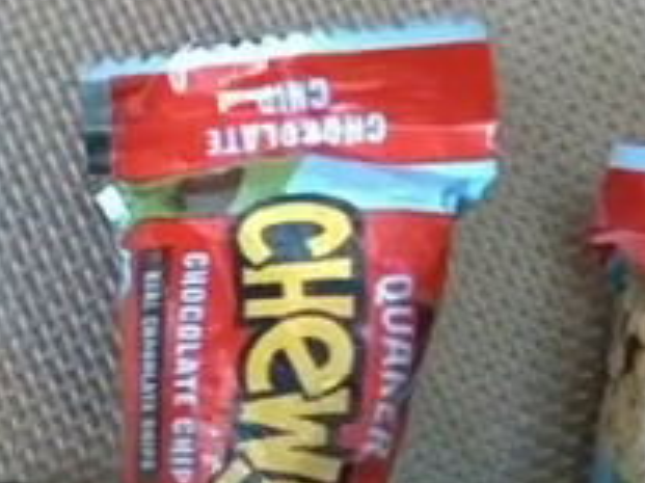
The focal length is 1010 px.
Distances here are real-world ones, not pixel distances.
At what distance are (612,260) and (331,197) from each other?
4.0 centimetres

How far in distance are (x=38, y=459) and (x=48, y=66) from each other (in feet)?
0.14

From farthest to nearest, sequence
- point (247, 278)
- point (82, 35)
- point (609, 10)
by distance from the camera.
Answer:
1. point (609, 10)
2. point (82, 35)
3. point (247, 278)

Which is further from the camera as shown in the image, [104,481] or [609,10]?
[609,10]

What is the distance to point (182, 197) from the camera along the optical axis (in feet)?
0.29

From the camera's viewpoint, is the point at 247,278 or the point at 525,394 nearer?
the point at 247,278

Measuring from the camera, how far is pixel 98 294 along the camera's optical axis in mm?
107

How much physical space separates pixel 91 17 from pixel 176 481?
0.05 metres

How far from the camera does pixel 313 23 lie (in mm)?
120

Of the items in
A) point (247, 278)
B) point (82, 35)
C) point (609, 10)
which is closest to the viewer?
point (247, 278)

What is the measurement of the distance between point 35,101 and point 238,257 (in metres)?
0.04

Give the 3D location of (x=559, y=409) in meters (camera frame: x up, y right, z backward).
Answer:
(-0.020, 0.027, -0.121)

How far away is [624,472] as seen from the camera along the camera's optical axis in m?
0.11

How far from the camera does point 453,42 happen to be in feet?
0.32

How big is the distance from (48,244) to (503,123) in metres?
0.06

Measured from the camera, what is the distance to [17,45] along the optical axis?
10.9cm

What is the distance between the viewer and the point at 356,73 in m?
0.09

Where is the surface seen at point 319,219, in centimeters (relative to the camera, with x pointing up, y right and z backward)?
(0.2, -0.1, -8.9)

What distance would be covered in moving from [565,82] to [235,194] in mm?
55

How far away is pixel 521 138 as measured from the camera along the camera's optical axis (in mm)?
126

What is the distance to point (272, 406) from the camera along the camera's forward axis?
0.290ft

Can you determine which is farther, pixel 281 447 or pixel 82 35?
pixel 82 35

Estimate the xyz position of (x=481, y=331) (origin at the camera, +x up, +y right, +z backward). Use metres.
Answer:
(-0.011, 0.017, -0.120)
